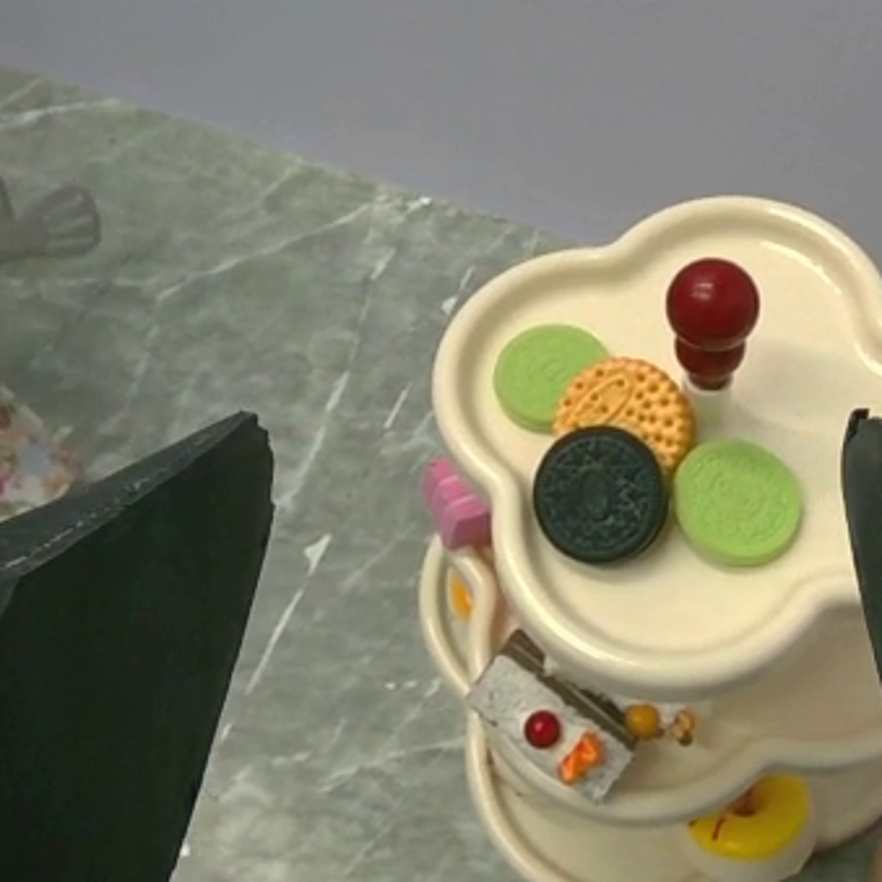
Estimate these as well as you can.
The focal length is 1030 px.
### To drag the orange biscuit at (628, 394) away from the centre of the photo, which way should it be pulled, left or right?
right

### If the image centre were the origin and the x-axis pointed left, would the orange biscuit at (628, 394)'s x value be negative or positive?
negative

